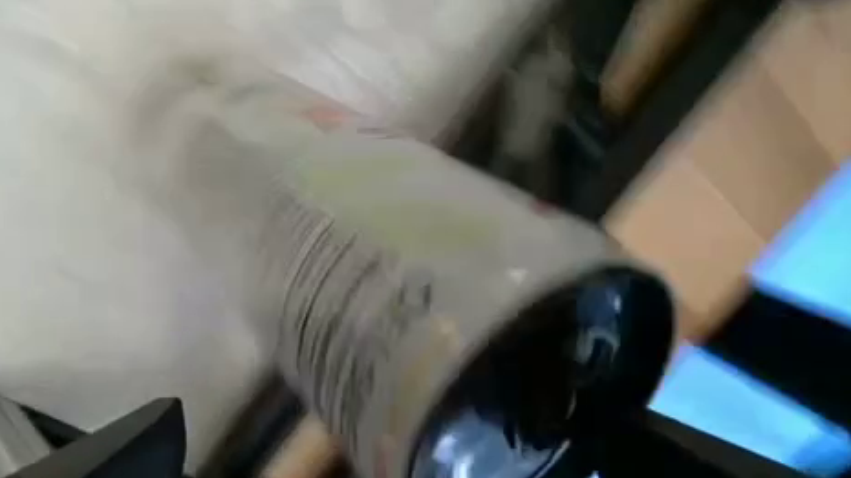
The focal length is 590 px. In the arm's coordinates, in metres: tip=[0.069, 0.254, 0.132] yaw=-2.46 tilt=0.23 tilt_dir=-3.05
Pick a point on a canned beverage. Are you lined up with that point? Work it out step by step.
Canned beverage: pixel (462, 321)
Spot straight below the gripper: (397, 420)
Offset right in the image: about 0.003 m
Offset up in the image: about 0.028 m
Image right, in the arm's axes = (cos(yaw), sin(yaw)) = (cos(-2.46), sin(-2.46)) = (-0.777, -0.630)
Image up, in the arm's axes = (-sin(yaw), cos(yaw)) = (0.630, -0.777)
Move = offset right * image right + offset up * image up = 0.003 * (-0.777, -0.630) + 0.028 * (0.630, -0.777) = (0.015, -0.024) m
Target = tip + move = (0.069, 0.254) + (0.015, -0.024) = (0.084, 0.230) m
Length of the move = sqrt(0.015^2 + (-0.024)^2) = 0.028 m
Lined up (within 0.02 m)? 0.028 >= 0.02, so no
